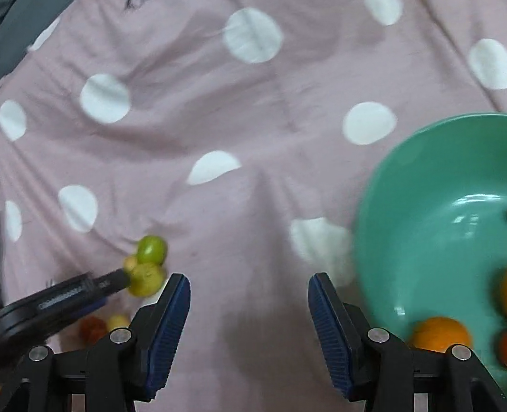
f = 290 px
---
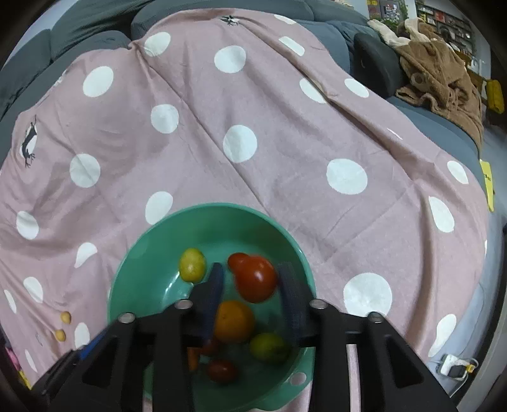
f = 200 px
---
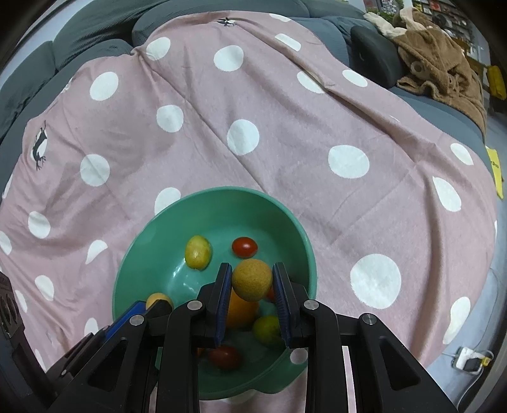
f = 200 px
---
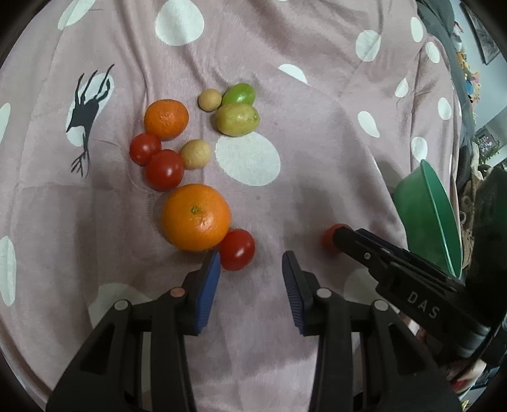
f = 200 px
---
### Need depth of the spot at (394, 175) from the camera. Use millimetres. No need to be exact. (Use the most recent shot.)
approximately 238 mm

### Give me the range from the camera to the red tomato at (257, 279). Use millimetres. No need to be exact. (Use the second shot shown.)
approximately 114 mm

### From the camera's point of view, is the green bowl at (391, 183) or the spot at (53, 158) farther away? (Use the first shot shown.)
the spot at (53, 158)

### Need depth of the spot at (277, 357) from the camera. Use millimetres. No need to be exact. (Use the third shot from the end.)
approximately 135 mm

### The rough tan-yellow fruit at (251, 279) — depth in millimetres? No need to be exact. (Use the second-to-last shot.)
approximately 108 mm

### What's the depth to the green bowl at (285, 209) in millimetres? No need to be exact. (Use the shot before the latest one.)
approximately 162 mm

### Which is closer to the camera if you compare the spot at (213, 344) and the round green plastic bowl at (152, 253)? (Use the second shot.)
the spot at (213, 344)

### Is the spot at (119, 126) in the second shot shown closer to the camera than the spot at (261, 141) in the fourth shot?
no

